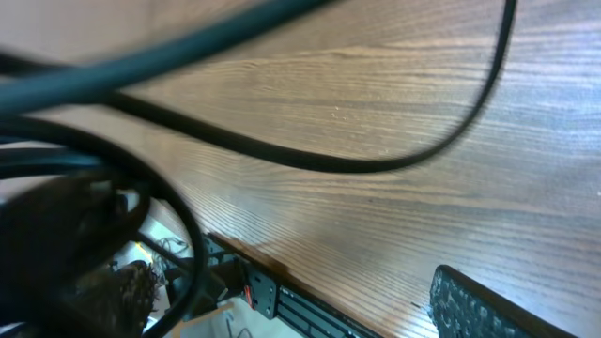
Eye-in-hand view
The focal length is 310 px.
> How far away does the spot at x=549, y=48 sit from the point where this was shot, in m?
0.274 meters.
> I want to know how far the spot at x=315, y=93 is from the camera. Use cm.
46.0 centimeters.
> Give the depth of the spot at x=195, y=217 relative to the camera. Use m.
0.707 meters.
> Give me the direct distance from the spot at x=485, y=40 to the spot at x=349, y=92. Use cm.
16.5 centimeters.
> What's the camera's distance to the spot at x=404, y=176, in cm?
36.8 centimeters.
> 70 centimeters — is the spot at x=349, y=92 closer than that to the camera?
Yep.
